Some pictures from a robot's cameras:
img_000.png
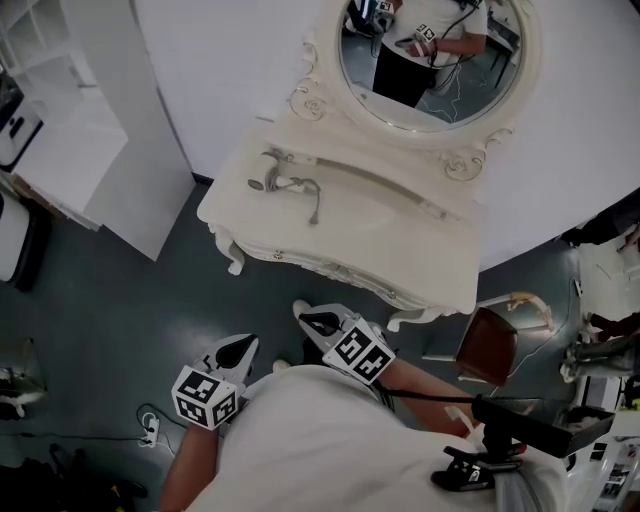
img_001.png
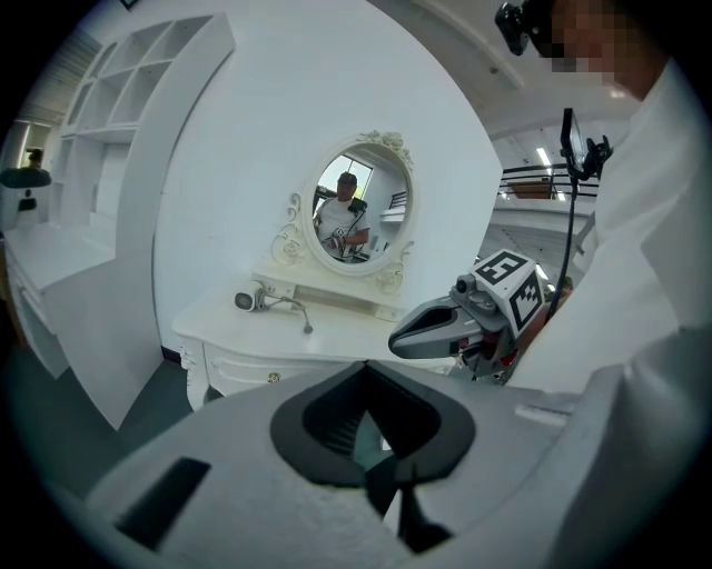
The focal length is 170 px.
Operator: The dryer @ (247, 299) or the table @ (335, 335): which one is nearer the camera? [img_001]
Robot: The dryer.
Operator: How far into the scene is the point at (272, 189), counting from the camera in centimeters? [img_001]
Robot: 61.0 centimeters.
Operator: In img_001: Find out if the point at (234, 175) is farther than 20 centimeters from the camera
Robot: Yes.
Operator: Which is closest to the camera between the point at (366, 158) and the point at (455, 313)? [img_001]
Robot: The point at (455, 313).
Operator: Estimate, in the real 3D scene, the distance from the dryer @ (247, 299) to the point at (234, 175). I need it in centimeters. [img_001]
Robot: 56.9 centimeters.
